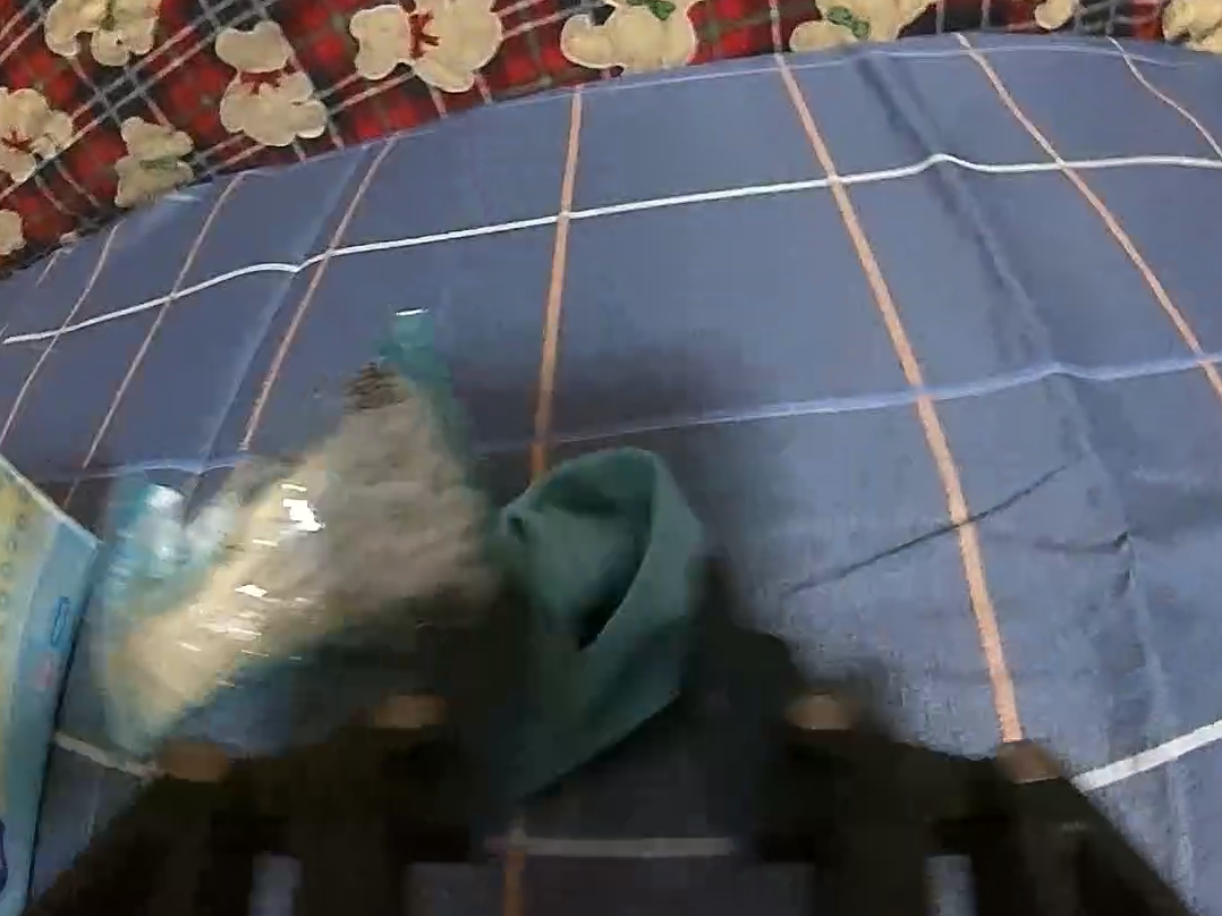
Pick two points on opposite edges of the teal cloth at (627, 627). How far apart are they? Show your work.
Actual size ≈ 2.6 cm
Endpoints: (529, 626), (697, 629)
Size in the image = √((697 - 529)² + (629 - 626)²) = 168 px
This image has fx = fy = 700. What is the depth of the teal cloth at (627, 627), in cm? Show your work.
Depth = focal length · actual size / size in the image = 700 · 2.6 / 168 = 10.8 cm
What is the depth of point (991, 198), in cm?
18.7
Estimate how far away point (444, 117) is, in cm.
30.3
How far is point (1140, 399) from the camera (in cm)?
13.1
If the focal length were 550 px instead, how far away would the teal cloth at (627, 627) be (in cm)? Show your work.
Depth = focal length · actual size / size in the image = 550 · 2.6 / 168 = 8.5 cm
